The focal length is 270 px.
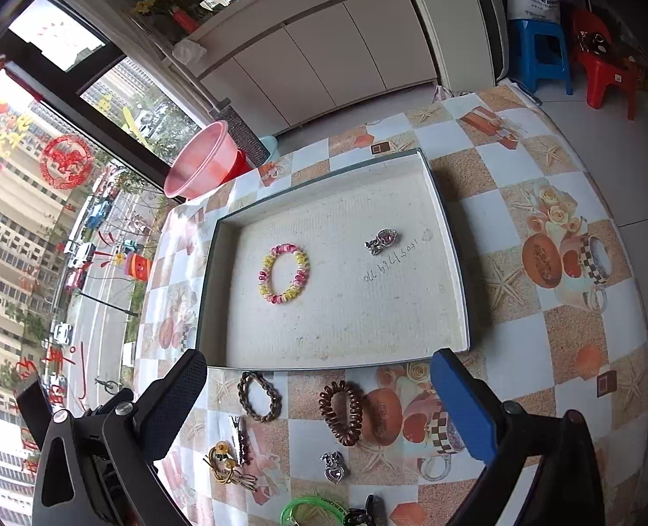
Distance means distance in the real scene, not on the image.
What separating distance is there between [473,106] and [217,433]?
1.842ft

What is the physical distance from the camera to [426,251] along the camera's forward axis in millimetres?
241

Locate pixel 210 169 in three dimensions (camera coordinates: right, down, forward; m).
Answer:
(-0.412, -0.349, 0.872)

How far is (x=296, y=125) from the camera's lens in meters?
1.383

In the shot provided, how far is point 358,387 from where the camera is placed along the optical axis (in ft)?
0.722

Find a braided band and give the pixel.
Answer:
(259,396)

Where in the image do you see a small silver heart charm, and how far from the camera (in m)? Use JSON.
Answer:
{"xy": [381, 241], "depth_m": 0.260}

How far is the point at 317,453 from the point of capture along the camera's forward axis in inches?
8.10

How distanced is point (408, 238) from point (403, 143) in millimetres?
146

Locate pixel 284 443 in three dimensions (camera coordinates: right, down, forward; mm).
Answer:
(-40, 184, 223)

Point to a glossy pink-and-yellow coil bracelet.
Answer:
(283, 272)

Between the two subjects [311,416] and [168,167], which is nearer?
[311,416]

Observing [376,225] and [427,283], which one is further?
[376,225]

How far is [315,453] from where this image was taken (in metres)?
0.206

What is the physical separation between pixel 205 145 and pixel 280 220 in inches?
39.43

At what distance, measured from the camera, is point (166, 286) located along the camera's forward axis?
16.31 inches

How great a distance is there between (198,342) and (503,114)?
0.501m

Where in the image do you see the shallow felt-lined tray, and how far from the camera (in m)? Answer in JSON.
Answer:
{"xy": [449, 249], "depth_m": 0.218}

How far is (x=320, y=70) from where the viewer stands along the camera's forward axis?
106.1cm

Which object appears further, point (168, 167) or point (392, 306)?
point (168, 167)

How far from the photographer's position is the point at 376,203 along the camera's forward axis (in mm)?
291
